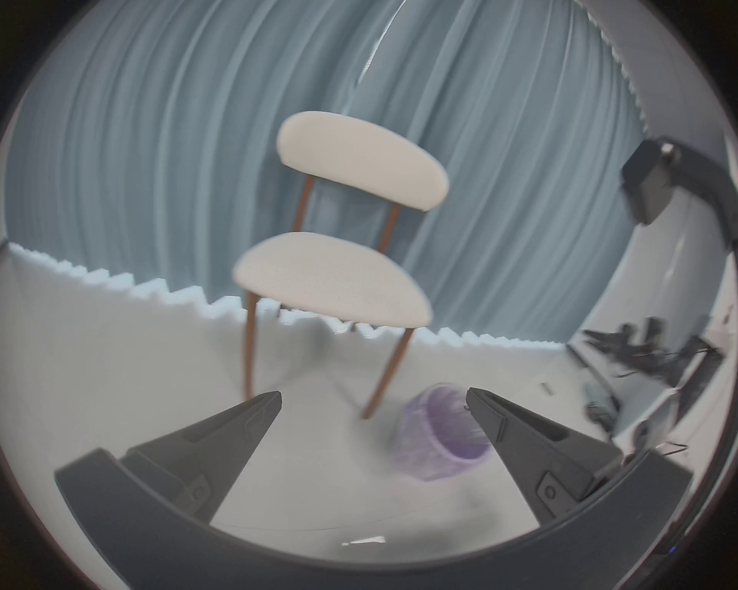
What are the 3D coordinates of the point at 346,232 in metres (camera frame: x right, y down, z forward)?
(-0.094, -0.254, 0.765)

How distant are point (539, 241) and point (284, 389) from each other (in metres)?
1.42

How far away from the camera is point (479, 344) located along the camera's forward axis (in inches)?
48.83

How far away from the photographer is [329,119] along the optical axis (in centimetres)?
42.2

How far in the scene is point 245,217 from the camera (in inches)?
21.71

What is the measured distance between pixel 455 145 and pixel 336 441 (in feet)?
3.36

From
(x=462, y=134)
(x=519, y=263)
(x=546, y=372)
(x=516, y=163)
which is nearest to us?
(x=462, y=134)

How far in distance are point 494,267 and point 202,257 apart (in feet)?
4.34

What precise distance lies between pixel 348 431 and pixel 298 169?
78.1cm

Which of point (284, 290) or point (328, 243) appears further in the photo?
point (328, 243)

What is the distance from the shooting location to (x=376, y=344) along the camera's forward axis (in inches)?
36.40

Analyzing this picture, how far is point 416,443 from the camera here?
1.266 ft

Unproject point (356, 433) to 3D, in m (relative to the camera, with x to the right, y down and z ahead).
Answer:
(-0.043, 0.426, 0.542)

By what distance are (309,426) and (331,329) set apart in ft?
1.50

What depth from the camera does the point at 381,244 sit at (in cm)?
70.8

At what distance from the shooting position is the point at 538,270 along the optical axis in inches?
40.33

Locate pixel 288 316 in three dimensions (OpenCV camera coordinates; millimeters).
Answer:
(-374, 91, 865)

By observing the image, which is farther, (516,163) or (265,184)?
(516,163)

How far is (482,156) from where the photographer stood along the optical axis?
0.62 m

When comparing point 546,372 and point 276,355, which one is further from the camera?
point 546,372

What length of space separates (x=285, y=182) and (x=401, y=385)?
34.19 inches

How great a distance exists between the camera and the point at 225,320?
2.280ft

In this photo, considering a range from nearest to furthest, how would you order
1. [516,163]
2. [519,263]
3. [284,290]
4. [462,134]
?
[284,290]
[462,134]
[516,163]
[519,263]
